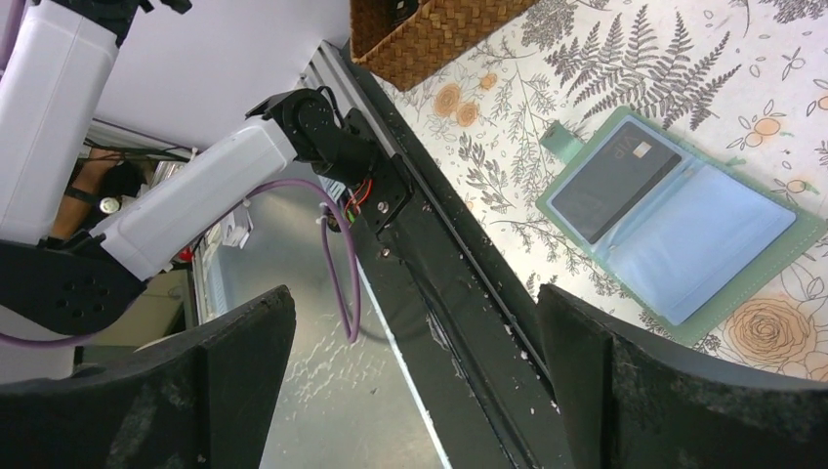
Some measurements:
Is the width of the dark grey credit card @ (631,163) small enough for fingers that open to 7 cm?
Yes.
Going from the card holder @ (714,224) to the dark grey credit card @ (631,163), what are the camera-frame left/right, up/down and forward/back distances? (in centimetres) Use signs: + is right and down and forward.
-3.0, -4.7, +4.6
Can you tell me if the card holder @ (714,224) is narrow enough for a gripper that opens to 3 cm?
No.
